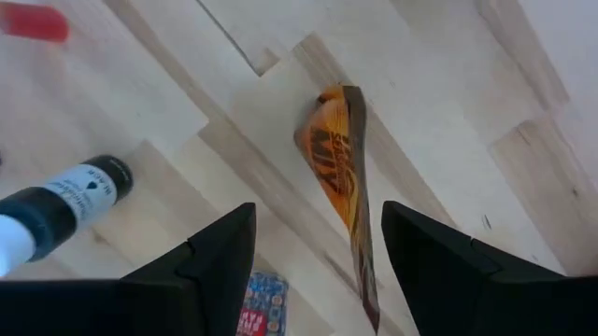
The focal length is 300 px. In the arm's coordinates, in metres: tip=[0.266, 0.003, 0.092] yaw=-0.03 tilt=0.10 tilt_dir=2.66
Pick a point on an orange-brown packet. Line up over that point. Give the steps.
Orange-brown packet: at (338, 168)
Spot straight below the gripper: (326, 173)
Offset right in the picture ≈ 0.005 m
Offset up in the picture ≈ 0.005 m
Picture right, in the arm's axes = (cos(yaw), sin(yaw)) = (cos(-0.03), sin(-0.03)) = (1.000, -0.030)
Picture up, in the arm's axes = (-sin(yaw), cos(yaw)) = (0.030, 1.000)
Move = offset right · picture right + offset up · picture up = 0.005 · (1.000, -0.030) + 0.005 · (0.030, 1.000) = (0.005, 0.005) m
Goal = tip + move = (0.266, 0.003) + (0.005, 0.005) = (0.271, 0.008) m
Distance to move = √(0.005² + 0.005²) = 0.007 m
Already lined up (within 0.02 m)? 0.007 < 0.02, so yes
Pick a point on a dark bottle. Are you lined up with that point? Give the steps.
Dark bottle: at (64, 202)
Spot straight below the gripper: (326, 173)
Offset right in the picture ≈ -0.139 m
Offset up in the picture ≈ -0.017 m
Picture right, in the arm's axes = (cos(yaw), sin(yaw)) = (cos(-0.03), sin(-0.03)) = (1.000, -0.030)
Picture up, in the arm's axes = (-sin(yaw), cos(yaw)) = (0.030, 1.000)
Move = offset right · picture right + offset up · picture up = -0.139 · (1.000, -0.030) + (-0.017) · (0.030, 1.000) = (-0.140, -0.013) m
Goal = tip + move = (0.266, 0.003) + (-0.140, -0.013) = (0.126, -0.010) m
Distance to move = √((-0.140)² + (-0.013)²) = 0.141 m
Lined up (within 0.02 m)? 0.141 ≥ 0.02, so no
